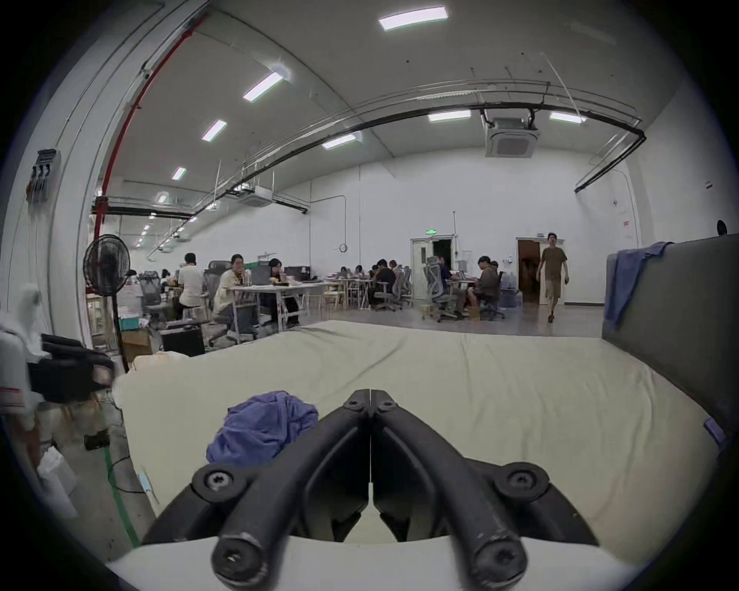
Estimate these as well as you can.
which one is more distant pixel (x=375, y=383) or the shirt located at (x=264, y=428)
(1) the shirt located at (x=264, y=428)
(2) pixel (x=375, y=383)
(2) pixel (x=375, y=383)
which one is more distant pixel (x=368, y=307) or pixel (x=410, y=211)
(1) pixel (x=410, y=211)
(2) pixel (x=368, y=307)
(1) pixel (x=410, y=211)
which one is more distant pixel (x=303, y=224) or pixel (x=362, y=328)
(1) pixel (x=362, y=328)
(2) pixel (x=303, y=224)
(2) pixel (x=303, y=224)
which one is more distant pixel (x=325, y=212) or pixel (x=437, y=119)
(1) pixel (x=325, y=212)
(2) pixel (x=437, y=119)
(1) pixel (x=325, y=212)
